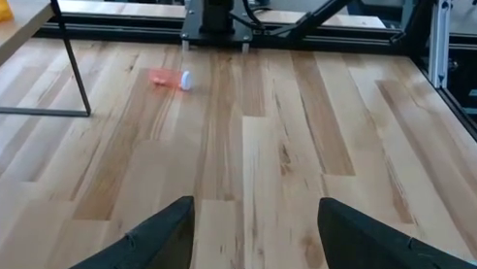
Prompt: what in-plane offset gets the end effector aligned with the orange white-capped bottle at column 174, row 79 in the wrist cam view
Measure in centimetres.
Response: 10.2 to the left; 0.4 up

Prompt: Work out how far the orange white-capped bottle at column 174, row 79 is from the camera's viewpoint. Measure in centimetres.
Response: 48.3

